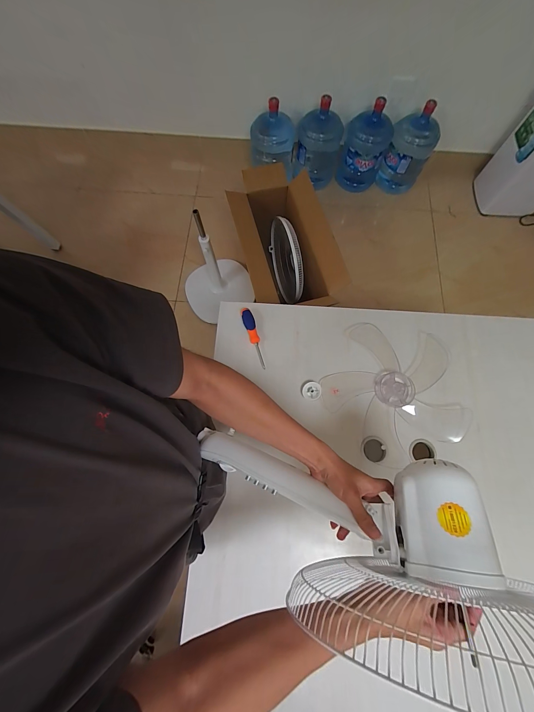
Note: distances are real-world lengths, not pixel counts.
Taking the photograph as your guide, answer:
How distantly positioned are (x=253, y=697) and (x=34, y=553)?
30.0 centimetres

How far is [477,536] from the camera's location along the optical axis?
1.182 feet

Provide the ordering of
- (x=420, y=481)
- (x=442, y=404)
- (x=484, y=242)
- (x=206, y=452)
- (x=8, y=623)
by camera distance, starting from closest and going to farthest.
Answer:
(x=8, y=623) → (x=420, y=481) → (x=206, y=452) → (x=442, y=404) → (x=484, y=242)

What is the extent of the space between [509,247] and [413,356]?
1.623 meters

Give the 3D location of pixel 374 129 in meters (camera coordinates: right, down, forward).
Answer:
(0.584, -1.230, 1.524)

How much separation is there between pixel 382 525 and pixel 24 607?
411 mm

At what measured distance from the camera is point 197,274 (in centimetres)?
167.7

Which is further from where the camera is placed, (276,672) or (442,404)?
(442,404)

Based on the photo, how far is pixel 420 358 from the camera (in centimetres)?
78.1

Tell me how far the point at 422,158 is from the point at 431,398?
62.12 inches

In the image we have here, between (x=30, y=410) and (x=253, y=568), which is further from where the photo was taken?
(x=253, y=568)

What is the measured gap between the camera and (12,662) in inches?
6.97

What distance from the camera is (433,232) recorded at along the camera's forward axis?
6.005 ft

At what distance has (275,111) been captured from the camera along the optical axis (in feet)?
4.955

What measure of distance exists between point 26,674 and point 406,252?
6.604ft

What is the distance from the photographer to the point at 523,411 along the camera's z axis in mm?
771

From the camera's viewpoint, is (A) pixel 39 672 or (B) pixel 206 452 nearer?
(A) pixel 39 672

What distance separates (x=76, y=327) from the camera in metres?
0.234

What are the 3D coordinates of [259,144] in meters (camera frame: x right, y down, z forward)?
(-0.041, -1.225, 1.623)

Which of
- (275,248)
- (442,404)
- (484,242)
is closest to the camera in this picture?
(442,404)

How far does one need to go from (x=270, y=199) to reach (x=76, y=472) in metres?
1.335

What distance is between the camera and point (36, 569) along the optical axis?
0.647ft

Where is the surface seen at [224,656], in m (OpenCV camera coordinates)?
(-0.049, 0.350, 0.327)
